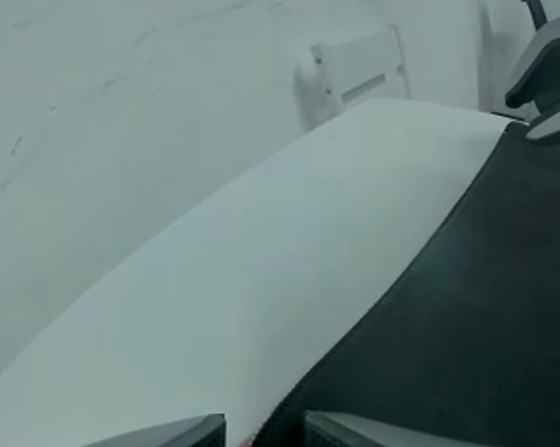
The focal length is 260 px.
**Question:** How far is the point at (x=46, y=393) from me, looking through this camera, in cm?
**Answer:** About 15.1 centimetres.

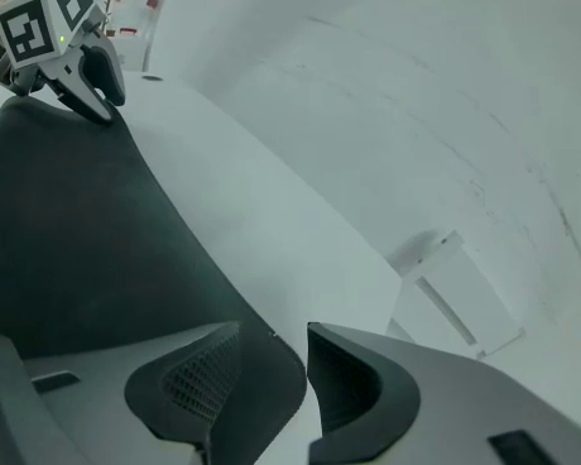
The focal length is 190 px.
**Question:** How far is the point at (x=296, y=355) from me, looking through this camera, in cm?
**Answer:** About 13.0 centimetres.

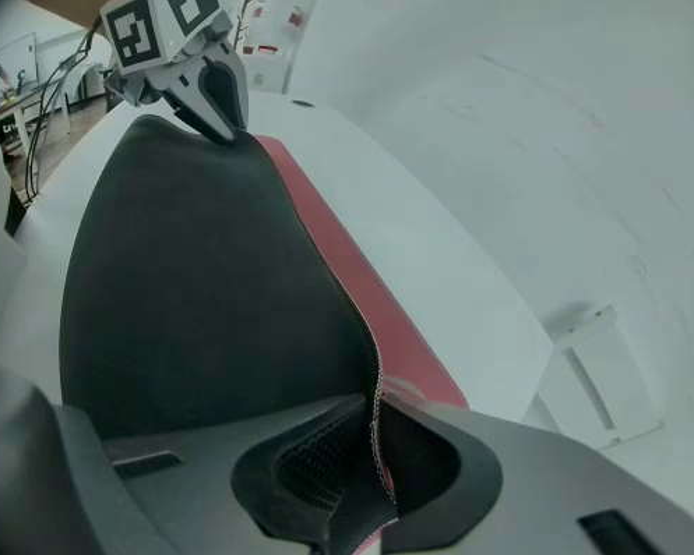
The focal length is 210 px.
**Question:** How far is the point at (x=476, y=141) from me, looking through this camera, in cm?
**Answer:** About 38.9 centimetres.

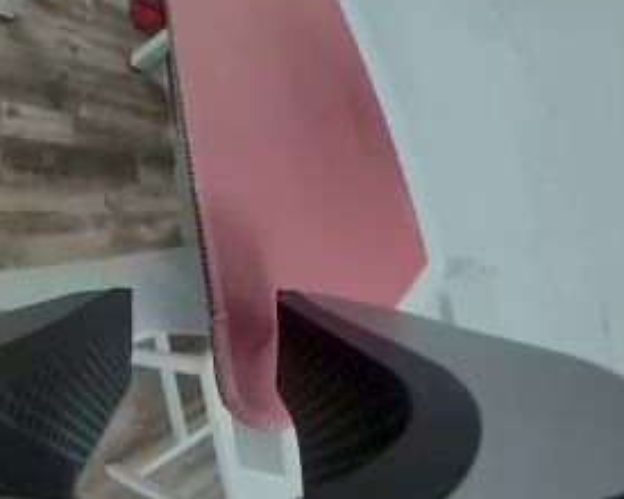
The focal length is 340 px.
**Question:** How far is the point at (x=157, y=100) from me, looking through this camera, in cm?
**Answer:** About 108.9 centimetres.

